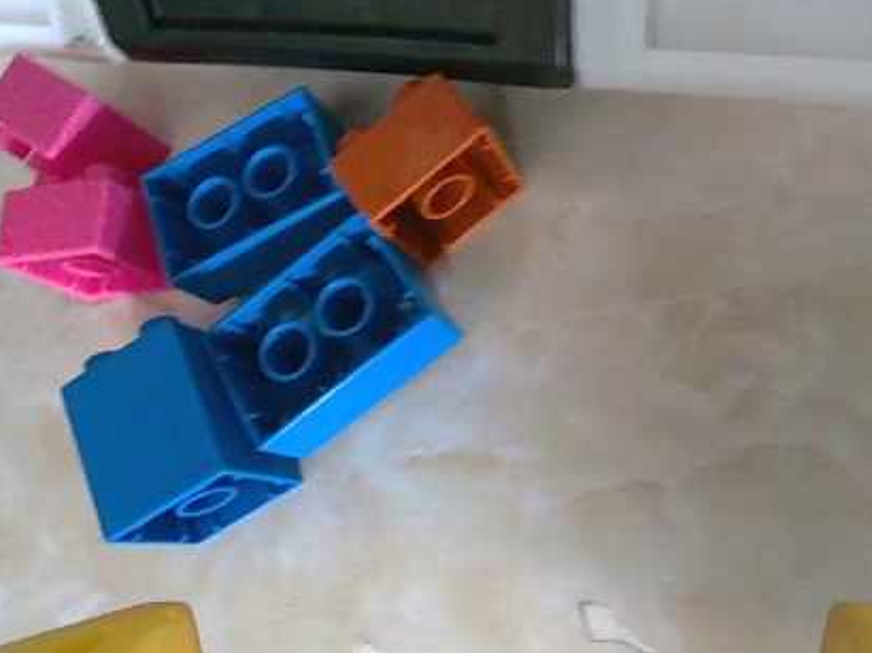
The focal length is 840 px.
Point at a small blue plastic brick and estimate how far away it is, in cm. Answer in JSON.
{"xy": [177, 471], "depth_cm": 17.2}
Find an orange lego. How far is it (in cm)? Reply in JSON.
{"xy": [428, 171], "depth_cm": 17.3}
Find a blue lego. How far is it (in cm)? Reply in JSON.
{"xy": [247, 198], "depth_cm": 19.8}
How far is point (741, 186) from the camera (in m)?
0.19
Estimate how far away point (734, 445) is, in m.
0.17
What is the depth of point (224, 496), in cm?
19.0
